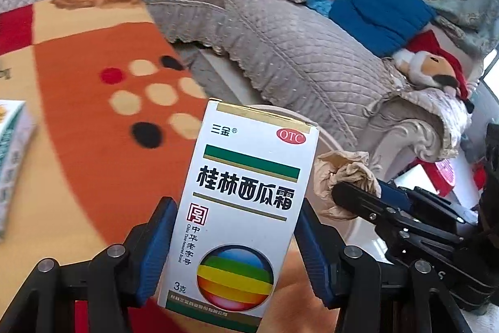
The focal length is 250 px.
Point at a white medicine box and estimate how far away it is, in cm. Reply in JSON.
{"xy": [242, 211], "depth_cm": 10.0}
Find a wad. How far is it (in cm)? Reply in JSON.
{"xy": [339, 179], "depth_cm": 17.6}
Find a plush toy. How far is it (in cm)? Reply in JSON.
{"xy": [437, 69], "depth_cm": 70.6}
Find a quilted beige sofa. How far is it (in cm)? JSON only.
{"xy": [299, 56], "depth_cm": 77.9}
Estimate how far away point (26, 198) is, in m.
0.149
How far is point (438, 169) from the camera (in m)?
0.844
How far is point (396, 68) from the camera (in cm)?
83.2
